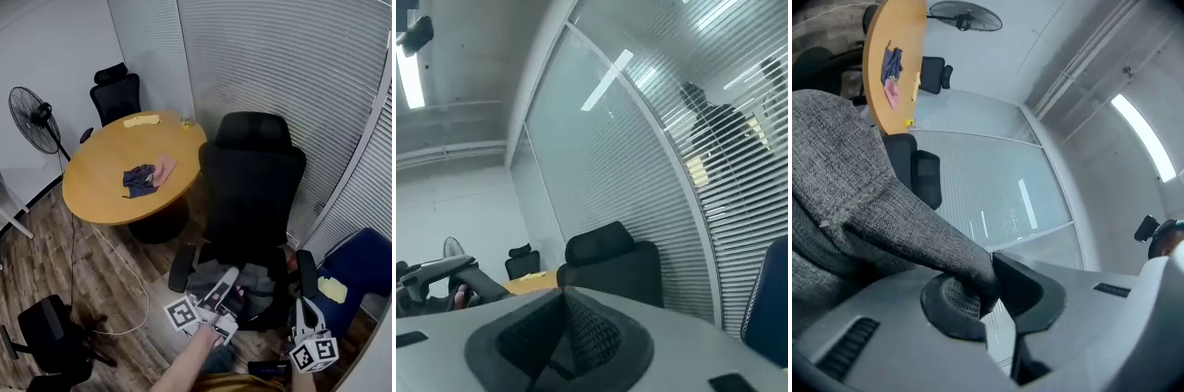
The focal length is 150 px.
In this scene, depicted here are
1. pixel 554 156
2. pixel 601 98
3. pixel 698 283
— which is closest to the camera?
pixel 698 283

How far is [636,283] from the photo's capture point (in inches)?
24.41

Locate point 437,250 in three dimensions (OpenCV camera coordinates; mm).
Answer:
(-2225, 766, 1518)

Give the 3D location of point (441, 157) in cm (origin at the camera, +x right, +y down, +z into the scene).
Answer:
(-221.0, -63.1, 165.8)

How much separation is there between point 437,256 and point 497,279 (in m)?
0.98

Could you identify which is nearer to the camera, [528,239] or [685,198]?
[685,198]

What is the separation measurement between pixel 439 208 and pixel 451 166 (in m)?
0.80

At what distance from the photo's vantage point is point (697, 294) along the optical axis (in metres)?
0.58

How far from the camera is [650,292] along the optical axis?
22.62 inches

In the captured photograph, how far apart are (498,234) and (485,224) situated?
0.25 metres

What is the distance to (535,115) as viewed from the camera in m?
1.41

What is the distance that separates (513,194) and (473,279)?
259.2 centimetres

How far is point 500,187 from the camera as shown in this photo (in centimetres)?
238.2

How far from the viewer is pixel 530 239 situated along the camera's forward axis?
2.19 metres

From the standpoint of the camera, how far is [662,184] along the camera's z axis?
67.3 cm

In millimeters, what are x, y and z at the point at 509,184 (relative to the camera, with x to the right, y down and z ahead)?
(-1430, -219, 2485)

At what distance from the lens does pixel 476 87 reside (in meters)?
1.77

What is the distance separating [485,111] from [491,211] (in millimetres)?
1712

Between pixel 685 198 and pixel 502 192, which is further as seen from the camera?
pixel 502 192

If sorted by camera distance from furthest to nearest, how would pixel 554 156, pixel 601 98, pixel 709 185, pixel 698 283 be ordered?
pixel 554 156 → pixel 601 98 → pixel 698 283 → pixel 709 185

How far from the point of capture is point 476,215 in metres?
2.02

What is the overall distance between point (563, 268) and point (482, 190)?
2246mm

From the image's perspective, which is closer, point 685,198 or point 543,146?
point 685,198
